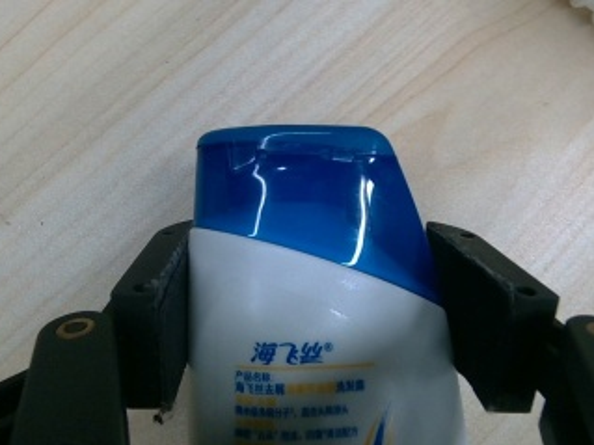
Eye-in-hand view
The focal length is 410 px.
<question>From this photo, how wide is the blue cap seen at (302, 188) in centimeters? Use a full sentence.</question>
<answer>The span of the blue cap seen at (302, 188) from edge to edge is 2.2cm.</answer>
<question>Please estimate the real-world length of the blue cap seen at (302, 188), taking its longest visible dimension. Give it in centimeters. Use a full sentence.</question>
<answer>Measured end to end, the blue cap seen at (302, 188) is approximately 4.0cm.</answer>
